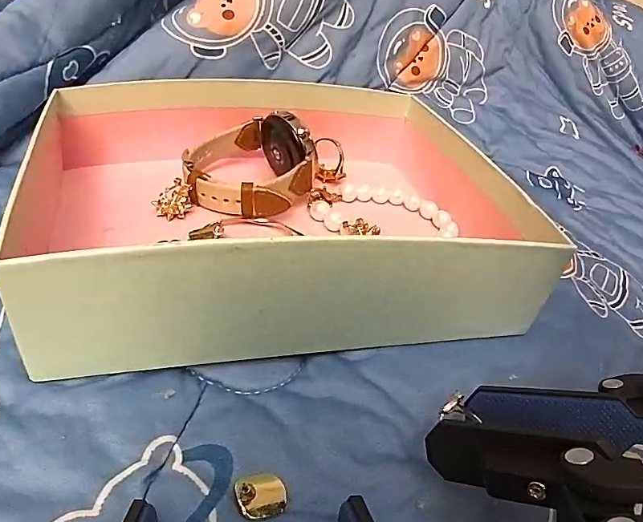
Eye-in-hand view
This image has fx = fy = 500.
1. Is the point at (135, 208) nearer than 50 centimetres to the camera or not?
Yes
2. Work out which of the point at (374, 172) and the point at (609, 159) is closer to the camera.
The point at (374, 172)
3. What depth would a depth sensor at the camera report for the point at (622, 96)?
40.6 centimetres
4. Tell me the distance from the camera to the point at (482, 444).
11.8 centimetres
5. What's the range from the camera to the point at (28, 454)?
11.2 centimetres
6. From this vantage point, how far off is the point at (160, 507)?
11.2 centimetres
